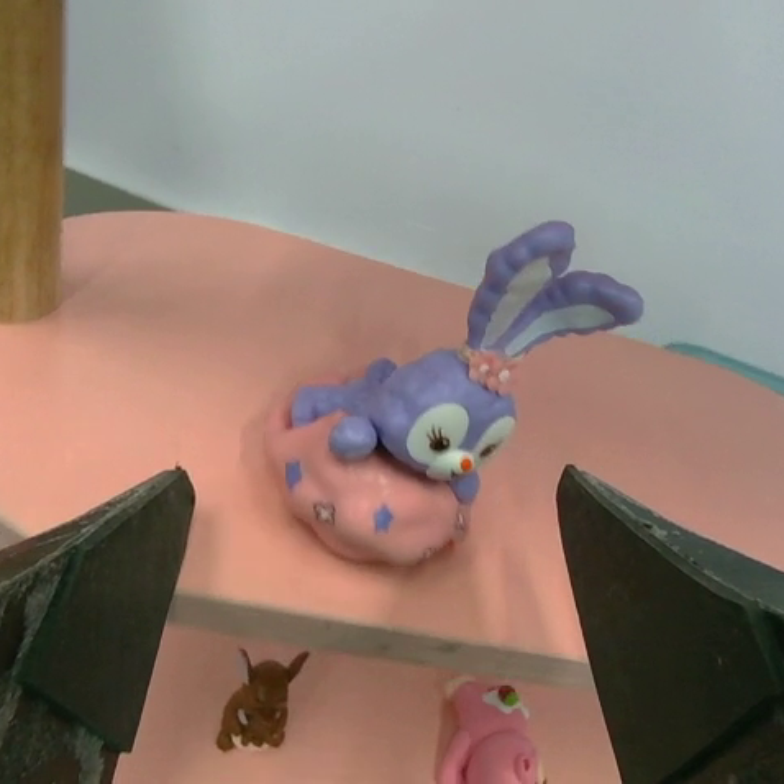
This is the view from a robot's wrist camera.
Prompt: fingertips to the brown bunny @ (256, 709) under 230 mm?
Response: Yes.

